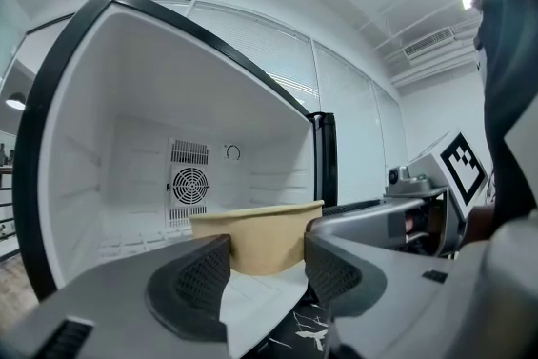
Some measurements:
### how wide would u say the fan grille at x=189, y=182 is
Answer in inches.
3.2 in.

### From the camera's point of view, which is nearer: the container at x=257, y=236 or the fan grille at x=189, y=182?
The container.

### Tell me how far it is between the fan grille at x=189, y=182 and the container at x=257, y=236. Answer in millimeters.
261 mm.

